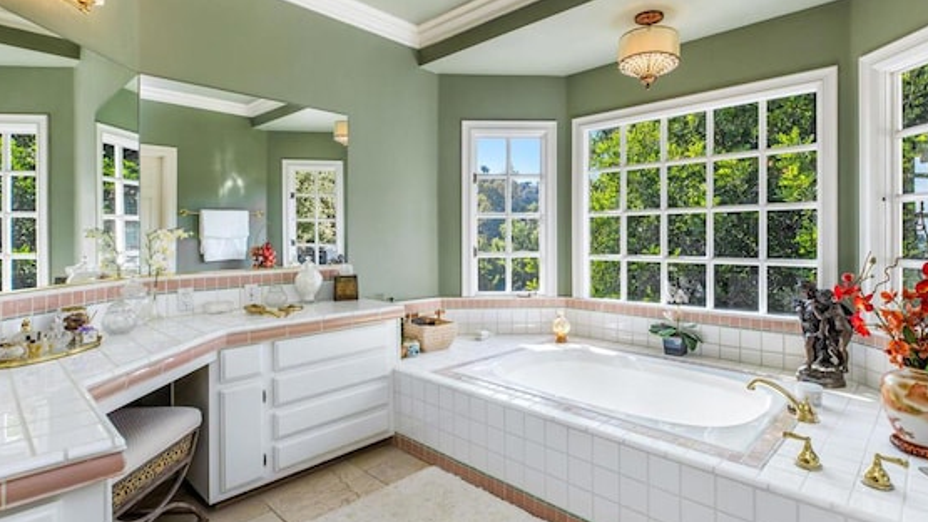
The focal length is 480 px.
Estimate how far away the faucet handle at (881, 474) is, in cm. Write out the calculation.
Opposite edges: (893, 456), (874, 489)
Real size ≈ 11.8 cm
Size in pixels = √((893 − 874)² + (489 − 456)²) = 38 px
Distance = focal length × real size / size in pixels = 480 × 11.8 / 38 = 149.1 cm
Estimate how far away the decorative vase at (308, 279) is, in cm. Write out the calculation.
Opposite edges: (308, 260), (308, 302)
Real size ≈ 25.2 cm
Size in pixels = 302 − 260 = 42 px
Distance = focal length × real size / size in pixels = 480 × 25.2 / 42 = 288.0 cm
